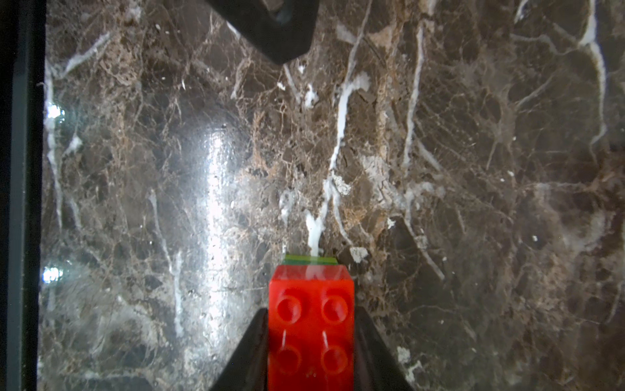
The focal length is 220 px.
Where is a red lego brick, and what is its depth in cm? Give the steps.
Location: (311, 291)
Edges: (268, 327), (353, 327)
Size in pixels = 353 - 268 = 85 px
True size ≈ 3.0 cm
Depth = focal length × true size / size in pixels = 220 × 3.0 / 85 = 7.8 cm
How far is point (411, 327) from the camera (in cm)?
13.3
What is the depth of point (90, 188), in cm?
13.1
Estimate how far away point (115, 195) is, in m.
0.131
